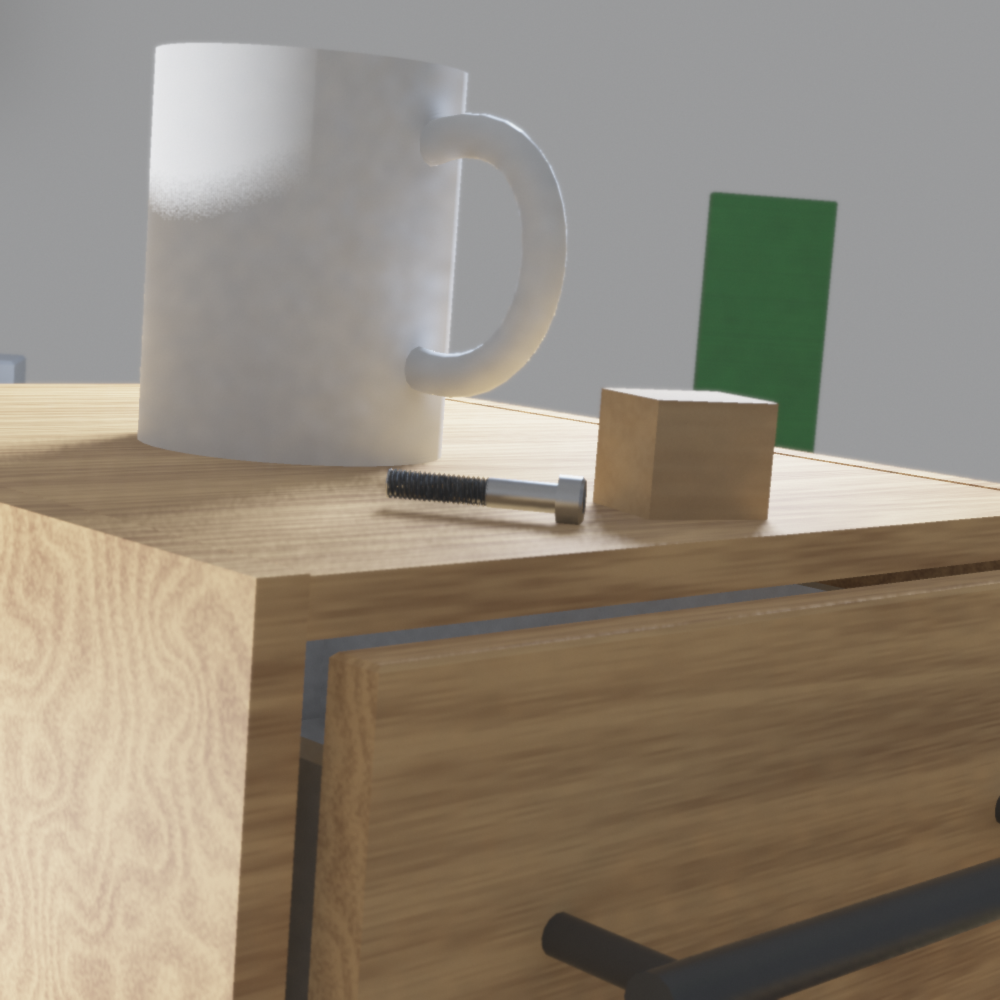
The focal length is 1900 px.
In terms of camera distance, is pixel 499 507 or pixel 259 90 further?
pixel 259 90

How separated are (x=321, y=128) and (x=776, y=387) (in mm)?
3470

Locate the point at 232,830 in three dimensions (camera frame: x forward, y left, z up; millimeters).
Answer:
(289, 41, -50)

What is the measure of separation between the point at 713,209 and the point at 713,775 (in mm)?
3493

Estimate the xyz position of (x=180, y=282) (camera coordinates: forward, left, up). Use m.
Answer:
(0.428, 0.072, 0.049)

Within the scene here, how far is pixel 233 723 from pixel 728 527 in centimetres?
12.6

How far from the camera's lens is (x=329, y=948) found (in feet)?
0.98

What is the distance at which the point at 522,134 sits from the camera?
1.366ft

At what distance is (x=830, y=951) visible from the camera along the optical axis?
12.59 inches

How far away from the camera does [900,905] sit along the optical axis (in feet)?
1.11

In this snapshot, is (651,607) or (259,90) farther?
(651,607)

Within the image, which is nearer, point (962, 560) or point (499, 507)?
point (499, 507)

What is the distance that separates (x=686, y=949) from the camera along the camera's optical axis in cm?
35.0

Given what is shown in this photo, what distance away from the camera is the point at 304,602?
11.40 inches

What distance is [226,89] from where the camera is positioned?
16.38 inches

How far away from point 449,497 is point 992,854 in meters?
0.15

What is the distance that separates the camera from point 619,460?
0.39m
